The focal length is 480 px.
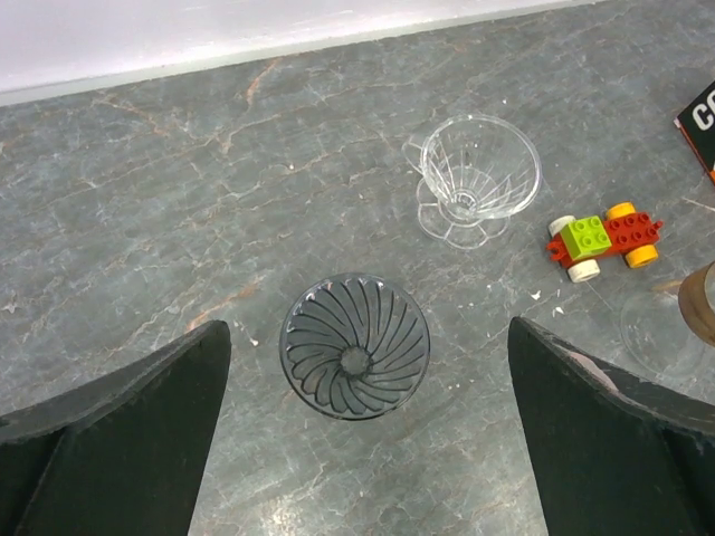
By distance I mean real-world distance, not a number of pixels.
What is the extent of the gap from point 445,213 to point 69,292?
0.362m

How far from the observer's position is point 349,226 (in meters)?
0.481

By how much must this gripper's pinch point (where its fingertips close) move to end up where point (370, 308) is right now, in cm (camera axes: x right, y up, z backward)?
(0.8, -1.4, -24.0)

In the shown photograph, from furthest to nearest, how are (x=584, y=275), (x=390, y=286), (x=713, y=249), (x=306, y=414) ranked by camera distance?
1. (x=713, y=249)
2. (x=584, y=275)
3. (x=306, y=414)
4. (x=390, y=286)

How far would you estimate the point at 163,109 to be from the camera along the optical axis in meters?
0.528

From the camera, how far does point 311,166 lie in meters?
0.506

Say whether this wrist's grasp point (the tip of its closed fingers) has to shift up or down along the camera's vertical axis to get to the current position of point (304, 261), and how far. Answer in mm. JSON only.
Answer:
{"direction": "up", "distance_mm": 25}

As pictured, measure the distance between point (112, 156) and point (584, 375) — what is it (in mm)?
524

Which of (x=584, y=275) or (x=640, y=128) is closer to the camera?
(x=584, y=275)

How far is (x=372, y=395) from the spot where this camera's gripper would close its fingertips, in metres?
0.229

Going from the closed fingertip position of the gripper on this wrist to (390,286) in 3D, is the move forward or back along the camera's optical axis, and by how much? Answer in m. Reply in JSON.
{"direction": "forward", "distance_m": 0.222}

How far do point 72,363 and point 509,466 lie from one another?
0.386m

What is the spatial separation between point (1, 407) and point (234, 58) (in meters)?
0.416

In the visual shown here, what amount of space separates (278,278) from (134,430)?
370 mm

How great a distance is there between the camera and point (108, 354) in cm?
42.8

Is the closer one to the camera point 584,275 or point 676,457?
point 676,457

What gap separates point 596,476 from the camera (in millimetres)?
89

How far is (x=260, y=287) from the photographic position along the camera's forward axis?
1.492 feet

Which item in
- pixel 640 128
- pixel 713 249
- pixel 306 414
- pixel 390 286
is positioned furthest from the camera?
pixel 640 128

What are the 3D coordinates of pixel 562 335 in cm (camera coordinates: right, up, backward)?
(19.2, -6.3, -44.4)

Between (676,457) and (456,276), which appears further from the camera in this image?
(456,276)

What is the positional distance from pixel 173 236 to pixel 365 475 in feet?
0.930

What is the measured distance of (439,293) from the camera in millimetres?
457

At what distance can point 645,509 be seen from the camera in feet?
0.239

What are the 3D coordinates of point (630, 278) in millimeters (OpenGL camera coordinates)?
(270, -10, -467)

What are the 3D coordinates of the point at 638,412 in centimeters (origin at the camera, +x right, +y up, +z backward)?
(4.6, -2.3, -7.6)

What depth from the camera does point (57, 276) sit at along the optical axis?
45.4 cm
